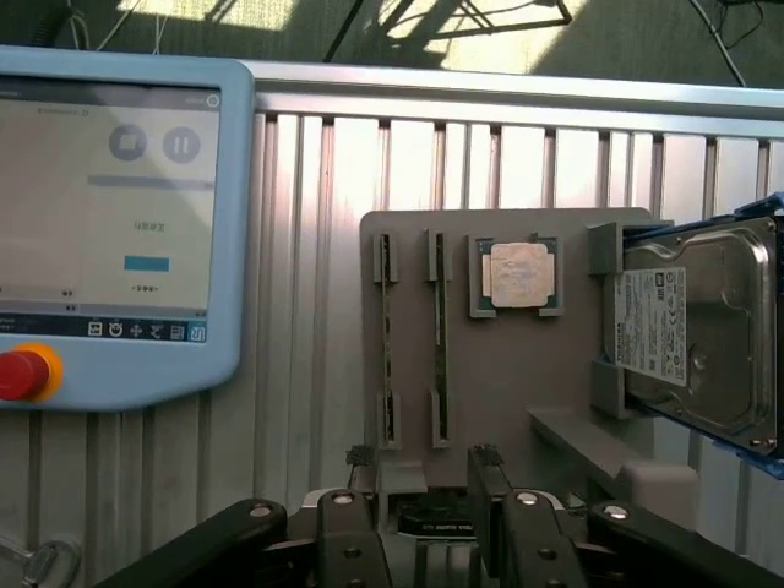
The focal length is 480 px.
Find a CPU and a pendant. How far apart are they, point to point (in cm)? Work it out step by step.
CPU: at (518, 272), depth ~ 32.3 cm
Pendant: at (110, 221), depth ~ 30.1 cm
Gap in the image plane ~ 26.4 cm
Depth gap = 32.3 - 30.1 = 2.2 cm
Total distance = sqrt(gap in the image plane**2 + depth gap**2) = sqrt(26.4**2 + 2.2**2) = 26.5 cm
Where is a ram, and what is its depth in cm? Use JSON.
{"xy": [440, 337], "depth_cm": 32.5}
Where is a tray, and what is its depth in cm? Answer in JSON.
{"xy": [490, 392], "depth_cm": 33.7}
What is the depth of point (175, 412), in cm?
33.5
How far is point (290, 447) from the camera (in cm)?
33.6
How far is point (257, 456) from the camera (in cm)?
33.6
